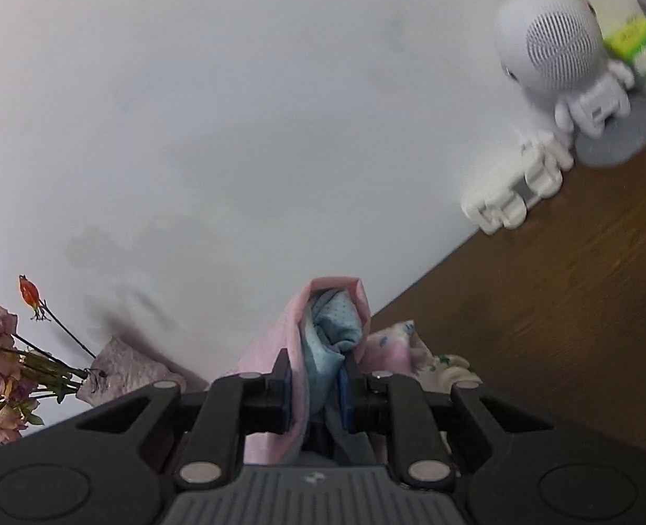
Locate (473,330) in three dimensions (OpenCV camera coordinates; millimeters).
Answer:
(107, 48, 261)

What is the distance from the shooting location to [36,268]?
509 mm

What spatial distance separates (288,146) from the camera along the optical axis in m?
0.335

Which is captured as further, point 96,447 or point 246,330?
point 246,330

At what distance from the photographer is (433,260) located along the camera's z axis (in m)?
0.368

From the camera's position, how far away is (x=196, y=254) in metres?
0.426

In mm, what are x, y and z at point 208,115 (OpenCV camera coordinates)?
(-104, -135, 329)

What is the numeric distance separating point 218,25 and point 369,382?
1.019 feet

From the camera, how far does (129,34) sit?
0.290 m

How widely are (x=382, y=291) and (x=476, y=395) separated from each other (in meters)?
0.318

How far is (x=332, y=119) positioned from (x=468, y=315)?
192 millimetres

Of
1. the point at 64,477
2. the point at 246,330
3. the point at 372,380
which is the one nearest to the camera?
the point at 64,477

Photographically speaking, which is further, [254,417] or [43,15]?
[43,15]

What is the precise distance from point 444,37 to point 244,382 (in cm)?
28.5

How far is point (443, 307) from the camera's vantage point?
0.312 m

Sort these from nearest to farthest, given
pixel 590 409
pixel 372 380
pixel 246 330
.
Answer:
pixel 372 380 → pixel 590 409 → pixel 246 330

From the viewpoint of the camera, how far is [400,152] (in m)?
0.319

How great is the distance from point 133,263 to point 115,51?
0.854 ft

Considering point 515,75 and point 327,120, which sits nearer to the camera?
point 515,75

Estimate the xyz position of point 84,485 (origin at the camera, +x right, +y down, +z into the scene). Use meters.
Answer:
(-0.036, 0.034, 0.045)

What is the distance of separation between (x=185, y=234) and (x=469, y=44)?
0.338 meters

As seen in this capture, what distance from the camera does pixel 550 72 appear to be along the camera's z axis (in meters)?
0.199

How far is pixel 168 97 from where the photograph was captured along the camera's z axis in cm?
32.4
